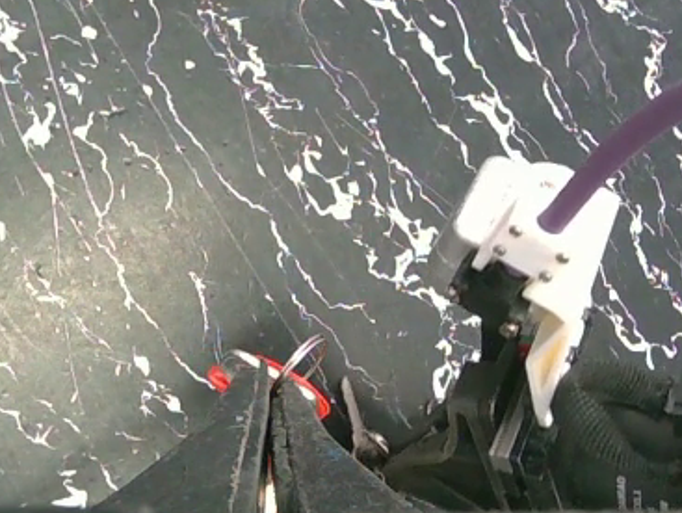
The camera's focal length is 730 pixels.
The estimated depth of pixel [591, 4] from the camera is 52.6 cm.
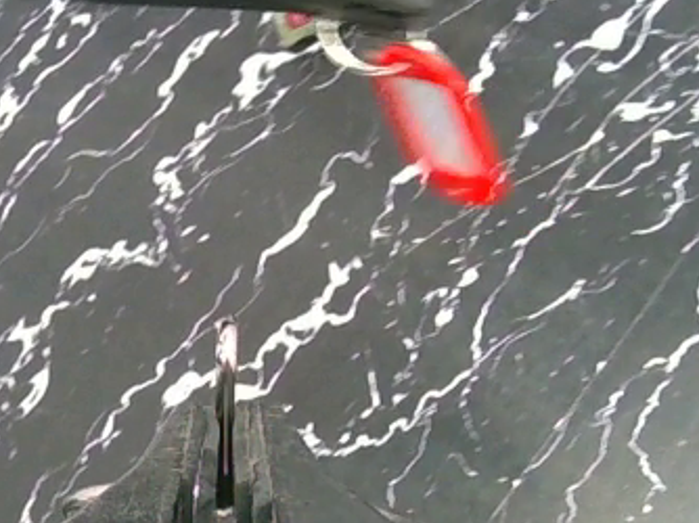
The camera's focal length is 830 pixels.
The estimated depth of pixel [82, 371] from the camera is 41.9 cm.
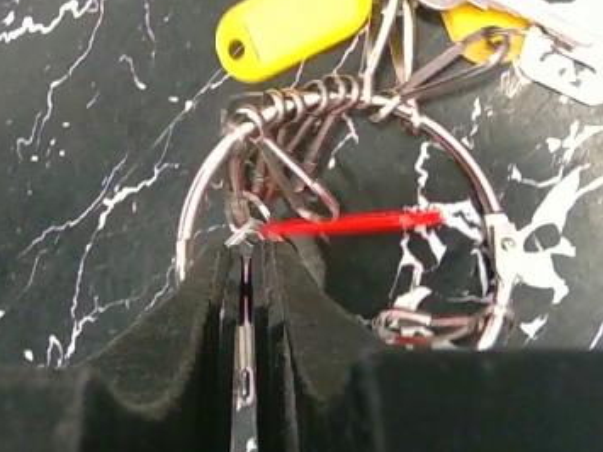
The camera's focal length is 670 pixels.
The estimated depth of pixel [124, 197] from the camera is 20.7 cm.
